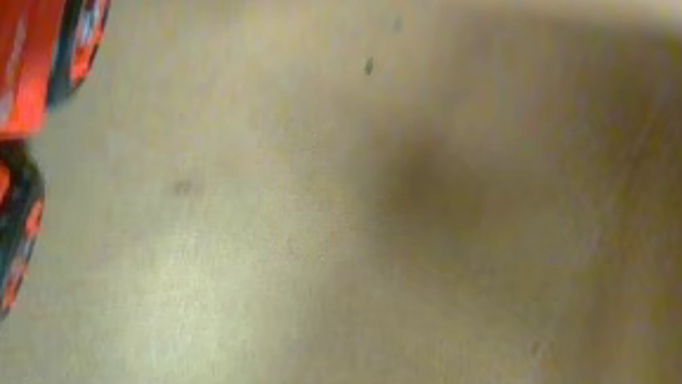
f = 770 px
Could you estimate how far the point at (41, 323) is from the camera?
Maybe 15.4 centimetres.
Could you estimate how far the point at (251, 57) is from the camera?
Maybe 15.4 centimetres.
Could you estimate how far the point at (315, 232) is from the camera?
Maybe 16.3 centimetres.
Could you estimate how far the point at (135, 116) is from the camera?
Maybe 15.0 centimetres.
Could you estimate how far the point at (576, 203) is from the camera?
Maybe 17.6 centimetres.
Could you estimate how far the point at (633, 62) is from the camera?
Maybe 17.3 centimetres.
